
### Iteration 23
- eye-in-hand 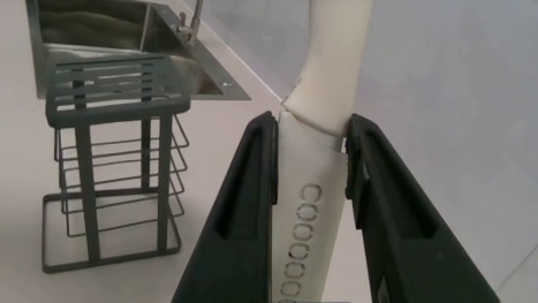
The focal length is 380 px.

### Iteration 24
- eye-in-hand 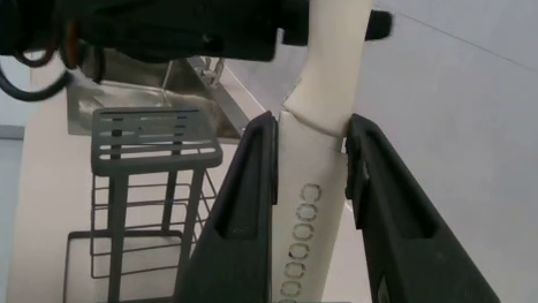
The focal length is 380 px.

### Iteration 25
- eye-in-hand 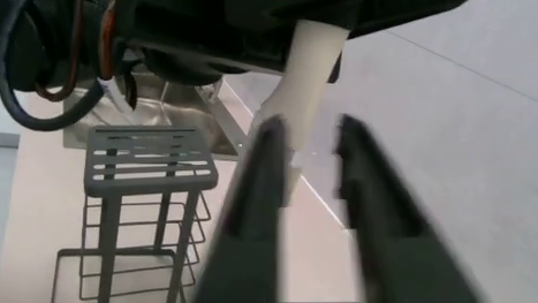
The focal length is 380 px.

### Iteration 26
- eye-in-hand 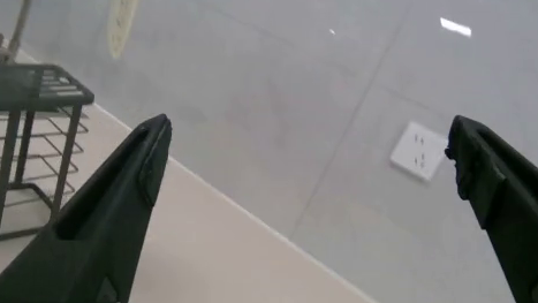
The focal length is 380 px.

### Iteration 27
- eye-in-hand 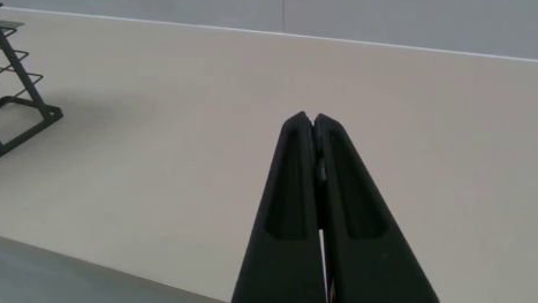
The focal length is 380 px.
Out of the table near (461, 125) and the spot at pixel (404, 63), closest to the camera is the table near (461, 125).
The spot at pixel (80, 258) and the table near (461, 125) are 44.2 centimeters apart.
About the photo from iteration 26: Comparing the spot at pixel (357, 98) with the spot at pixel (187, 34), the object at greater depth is the spot at pixel (187, 34).
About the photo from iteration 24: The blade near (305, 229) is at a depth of 12.6 centimeters.
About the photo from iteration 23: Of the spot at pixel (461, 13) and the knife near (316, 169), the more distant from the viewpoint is the spot at pixel (461, 13).
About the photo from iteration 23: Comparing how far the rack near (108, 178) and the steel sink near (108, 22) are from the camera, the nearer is the rack.
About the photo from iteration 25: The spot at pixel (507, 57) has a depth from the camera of 52.3 centimeters.
